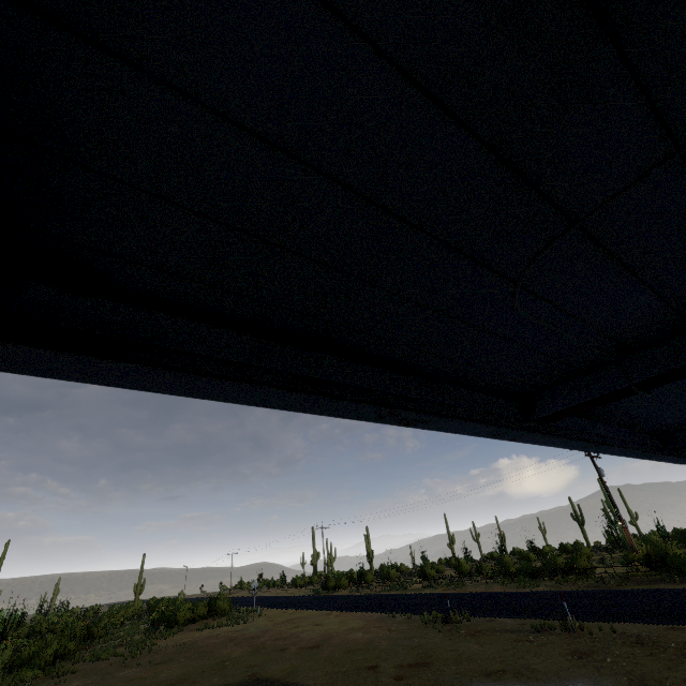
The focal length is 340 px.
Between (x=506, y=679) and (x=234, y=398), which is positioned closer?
(x=234, y=398)

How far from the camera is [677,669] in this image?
8508 millimetres

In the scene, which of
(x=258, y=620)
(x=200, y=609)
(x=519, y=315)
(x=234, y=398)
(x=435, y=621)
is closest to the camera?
(x=234, y=398)

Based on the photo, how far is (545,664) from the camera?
1008 centimetres

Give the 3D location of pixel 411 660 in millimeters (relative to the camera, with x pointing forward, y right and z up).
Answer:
(12312, 2443, -11408)

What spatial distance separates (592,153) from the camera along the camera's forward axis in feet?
3.59

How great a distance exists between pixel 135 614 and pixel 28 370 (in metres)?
64.9

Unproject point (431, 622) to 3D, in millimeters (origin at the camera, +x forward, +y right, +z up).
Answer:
(17625, 4544, -14348)

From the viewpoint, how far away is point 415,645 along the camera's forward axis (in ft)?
46.1

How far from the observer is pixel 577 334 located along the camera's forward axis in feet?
6.89

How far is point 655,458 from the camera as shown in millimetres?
4652

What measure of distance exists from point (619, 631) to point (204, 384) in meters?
17.4

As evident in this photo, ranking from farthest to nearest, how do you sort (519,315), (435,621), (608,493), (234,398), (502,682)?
(608,493)
(435,621)
(502,682)
(519,315)
(234,398)

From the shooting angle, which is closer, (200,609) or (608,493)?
(608,493)

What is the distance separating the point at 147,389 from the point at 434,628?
20.5m

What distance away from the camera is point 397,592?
112 feet

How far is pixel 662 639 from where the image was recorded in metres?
10.5

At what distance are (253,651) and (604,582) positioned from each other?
69.6 ft

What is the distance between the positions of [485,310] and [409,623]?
22392 millimetres

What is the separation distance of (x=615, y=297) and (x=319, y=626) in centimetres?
2660

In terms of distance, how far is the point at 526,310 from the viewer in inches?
71.5

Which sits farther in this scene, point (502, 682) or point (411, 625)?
point (411, 625)

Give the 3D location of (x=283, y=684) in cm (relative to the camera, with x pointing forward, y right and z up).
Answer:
(1181, -205, -1176)
